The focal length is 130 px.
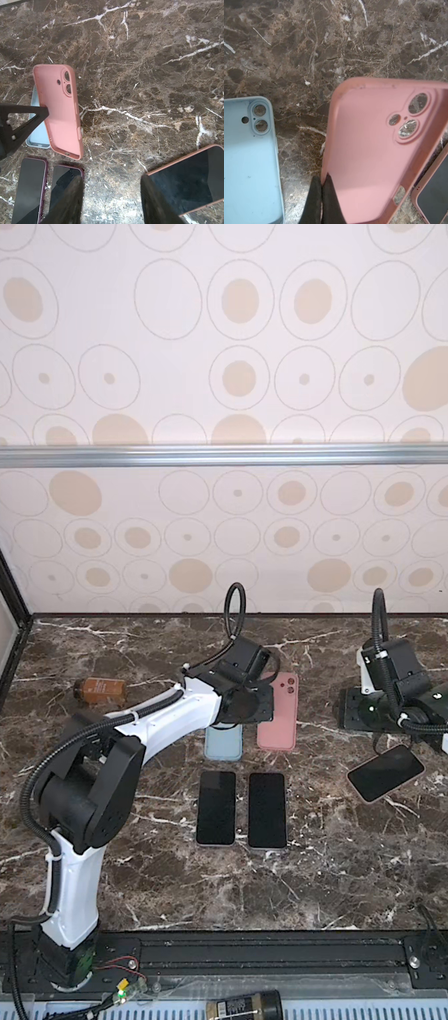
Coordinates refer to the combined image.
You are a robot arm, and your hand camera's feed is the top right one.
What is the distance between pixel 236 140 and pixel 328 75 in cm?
13.9

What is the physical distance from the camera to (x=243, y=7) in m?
0.141

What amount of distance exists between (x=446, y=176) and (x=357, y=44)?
27.3 cm

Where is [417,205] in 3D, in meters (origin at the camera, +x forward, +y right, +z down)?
(0.227, 0.133, 0.146)

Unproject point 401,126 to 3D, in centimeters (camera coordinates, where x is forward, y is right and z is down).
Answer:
(8.6, 4.1, 0.9)

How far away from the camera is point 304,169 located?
162 millimetres

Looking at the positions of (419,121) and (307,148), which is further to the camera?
(307,148)

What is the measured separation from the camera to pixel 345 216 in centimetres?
11.9

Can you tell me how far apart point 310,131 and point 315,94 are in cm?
4.9

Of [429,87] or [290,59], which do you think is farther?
[290,59]

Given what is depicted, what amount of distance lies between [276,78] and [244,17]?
0.078 metres

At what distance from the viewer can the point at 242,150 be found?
0.132 metres

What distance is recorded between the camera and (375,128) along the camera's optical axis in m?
0.082

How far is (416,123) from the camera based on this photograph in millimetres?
89

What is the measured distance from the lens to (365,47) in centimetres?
21.2

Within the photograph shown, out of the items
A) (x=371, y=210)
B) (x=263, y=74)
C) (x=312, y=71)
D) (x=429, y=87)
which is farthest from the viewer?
(x=312, y=71)

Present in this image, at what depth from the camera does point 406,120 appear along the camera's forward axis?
83 millimetres
